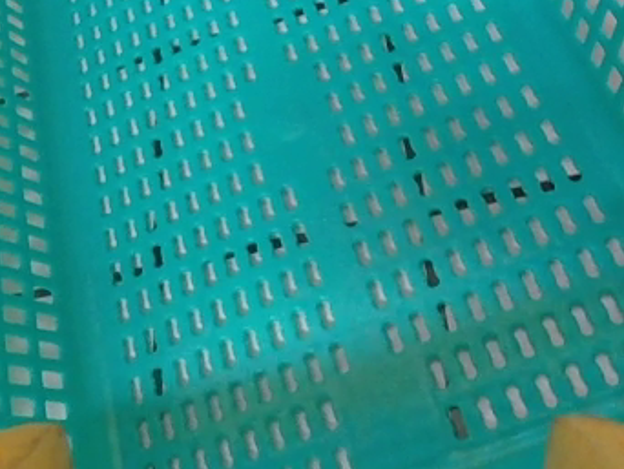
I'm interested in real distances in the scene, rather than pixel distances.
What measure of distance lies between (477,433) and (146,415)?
0.356 ft

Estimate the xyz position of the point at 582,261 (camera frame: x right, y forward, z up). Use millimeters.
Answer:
(81, 219, -8)

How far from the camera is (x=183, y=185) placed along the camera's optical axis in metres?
0.28

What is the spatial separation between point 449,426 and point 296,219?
0.281 ft

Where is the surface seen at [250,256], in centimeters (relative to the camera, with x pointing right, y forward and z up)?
(-2.2, 25.6, -0.7)

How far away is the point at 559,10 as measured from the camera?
0.24 metres

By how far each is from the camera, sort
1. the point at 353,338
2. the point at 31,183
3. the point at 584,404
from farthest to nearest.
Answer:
the point at 31,183, the point at 353,338, the point at 584,404

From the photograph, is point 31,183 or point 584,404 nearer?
point 584,404

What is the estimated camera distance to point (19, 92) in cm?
29.6

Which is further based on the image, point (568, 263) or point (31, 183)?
point (31, 183)

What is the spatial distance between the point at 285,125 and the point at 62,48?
0.407ft

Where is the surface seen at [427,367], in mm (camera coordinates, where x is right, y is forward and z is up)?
(35, 223, -40)

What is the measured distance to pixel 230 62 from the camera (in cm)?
28.9

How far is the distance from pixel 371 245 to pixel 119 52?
154 mm

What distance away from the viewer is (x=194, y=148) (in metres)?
0.28

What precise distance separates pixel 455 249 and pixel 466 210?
14 mm

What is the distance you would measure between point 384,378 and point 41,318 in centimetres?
12.0

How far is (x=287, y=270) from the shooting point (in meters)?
0.25

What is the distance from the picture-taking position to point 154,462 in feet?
0.78

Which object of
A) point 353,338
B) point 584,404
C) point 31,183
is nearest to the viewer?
point 584,404

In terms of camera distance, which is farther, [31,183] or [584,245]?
[31,183]

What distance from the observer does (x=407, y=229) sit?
0.791 feet

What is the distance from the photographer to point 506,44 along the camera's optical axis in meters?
0.25
